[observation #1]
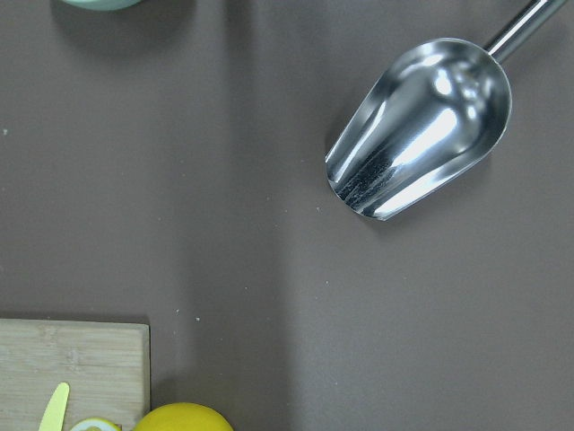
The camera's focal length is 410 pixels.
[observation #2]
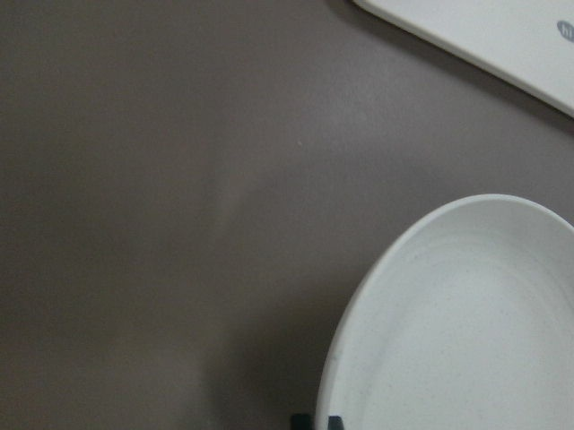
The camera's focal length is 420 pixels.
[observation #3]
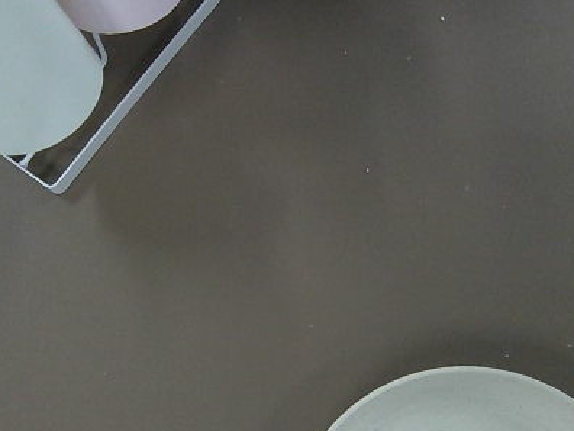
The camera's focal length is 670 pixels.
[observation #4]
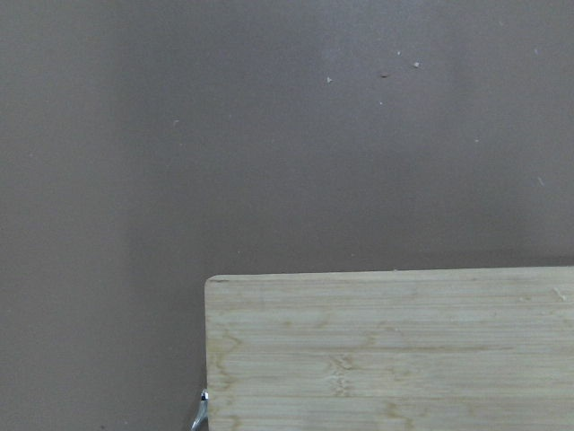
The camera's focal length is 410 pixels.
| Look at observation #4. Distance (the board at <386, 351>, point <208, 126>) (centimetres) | 16.4 |
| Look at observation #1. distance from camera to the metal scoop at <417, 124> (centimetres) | 32.0 |
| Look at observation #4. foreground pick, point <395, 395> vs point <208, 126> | point <395, 395> |
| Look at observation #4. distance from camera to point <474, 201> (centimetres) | 23.5 |
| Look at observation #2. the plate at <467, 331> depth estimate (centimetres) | 19.7 |
